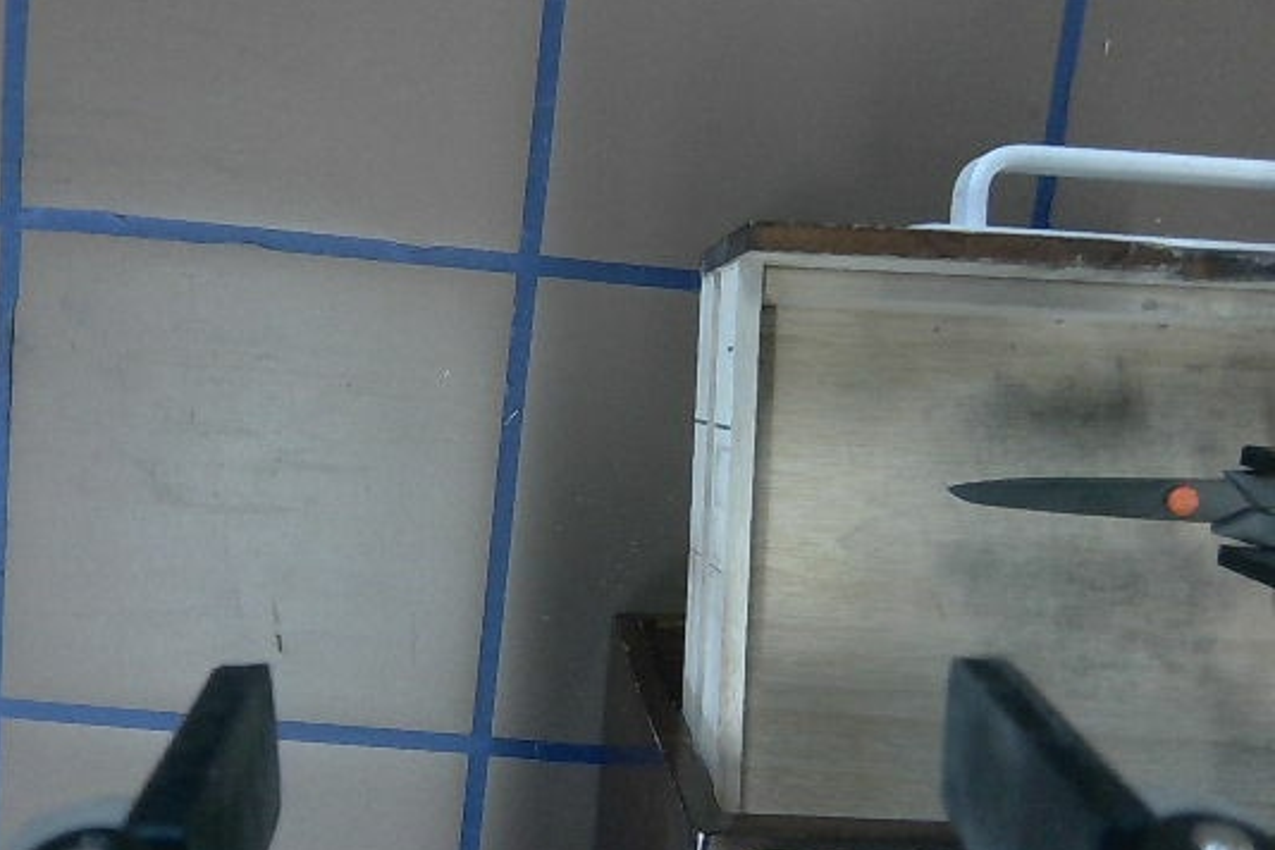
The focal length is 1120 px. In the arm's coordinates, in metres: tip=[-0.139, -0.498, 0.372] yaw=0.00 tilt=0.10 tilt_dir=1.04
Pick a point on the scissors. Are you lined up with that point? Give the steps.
Scissors: pixel (1235, 502)
Spot straight below the gripper: (532, 393)
Gap right in the picture ≈ 0.231 m
Gap up in the picture ≈ -0.023 m
Picture right, in the arm's axes = (cos(yaw), sin(yaw)) = (cos(0.00), sin(0.00)) = (1.000, 0.000)
Picture up, in the arm's axes = (-sin(yaw), cos(yaw)) = (0.000, 1.000)
Move = gap right × picture right + gap up × picture up = 0.231 × (1.000, 0.000) + (-0.023) × (0.000, 1.000) = (0.231, -0.023) m
Target = tip + move = (-0.139, -0.498) + (0.231, -0.023) = (0.092, -0.521) m
Distance to move = √(0.231² + (-0.023)²) = 0.232 m
Lined up (within 0.02 m)? 0.232 ≥ 0.02, so no
